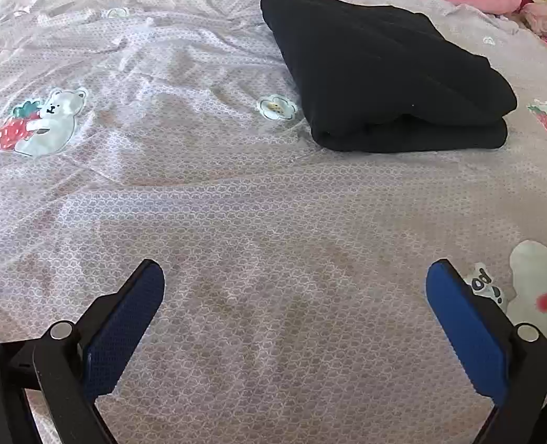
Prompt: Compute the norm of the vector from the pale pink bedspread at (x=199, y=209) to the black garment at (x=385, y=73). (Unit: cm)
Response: 16.4 cm

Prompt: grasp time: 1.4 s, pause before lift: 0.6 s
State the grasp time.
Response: 1.4 s

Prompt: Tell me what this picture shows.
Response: A folded black cloth item lies on a pale, wrinkled sheet with cartoon bear prints, with two gripper fingers at the bottom of the view.

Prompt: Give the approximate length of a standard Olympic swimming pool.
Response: A standard Olympic swimming pool is 50 metres long.

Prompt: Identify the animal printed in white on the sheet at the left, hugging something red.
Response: A cartoon bear

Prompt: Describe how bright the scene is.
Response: Fairly bright and evenly lit

